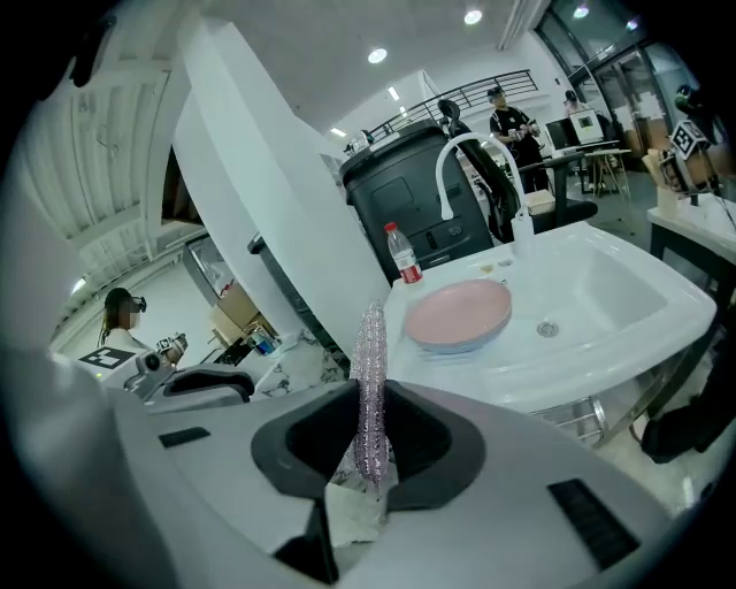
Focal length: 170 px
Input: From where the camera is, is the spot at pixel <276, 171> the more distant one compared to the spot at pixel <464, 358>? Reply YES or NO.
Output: YES.
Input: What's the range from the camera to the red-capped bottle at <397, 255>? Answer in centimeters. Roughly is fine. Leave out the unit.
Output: 51
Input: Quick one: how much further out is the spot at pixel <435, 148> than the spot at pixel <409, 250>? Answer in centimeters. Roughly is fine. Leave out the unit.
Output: 8
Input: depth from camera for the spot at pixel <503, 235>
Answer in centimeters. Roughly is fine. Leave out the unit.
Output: 81
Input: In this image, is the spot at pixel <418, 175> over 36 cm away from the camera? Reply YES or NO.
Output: YES.
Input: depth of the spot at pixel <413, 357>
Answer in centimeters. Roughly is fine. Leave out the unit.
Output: 35
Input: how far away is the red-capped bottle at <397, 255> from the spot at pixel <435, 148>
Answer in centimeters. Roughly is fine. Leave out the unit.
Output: 54
